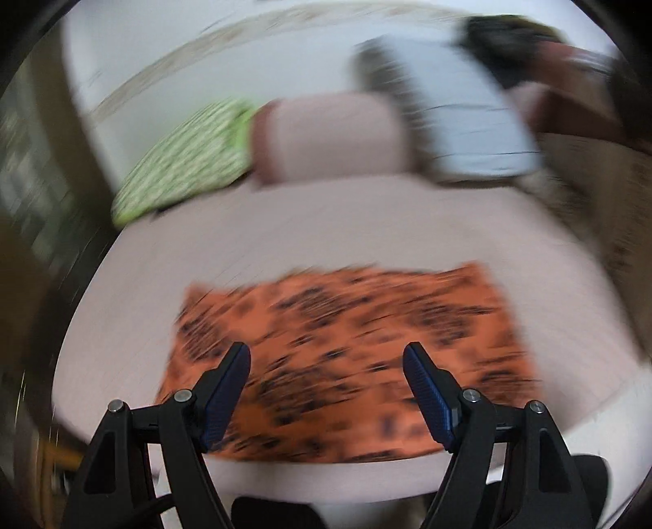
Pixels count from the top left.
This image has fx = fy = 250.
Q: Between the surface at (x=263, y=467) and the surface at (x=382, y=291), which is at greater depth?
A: the surface at (x=382, y=291)
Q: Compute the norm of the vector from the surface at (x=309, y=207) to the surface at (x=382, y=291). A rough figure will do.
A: roughly 299 mm
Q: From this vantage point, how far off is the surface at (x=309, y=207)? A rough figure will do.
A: roughly 565 mm
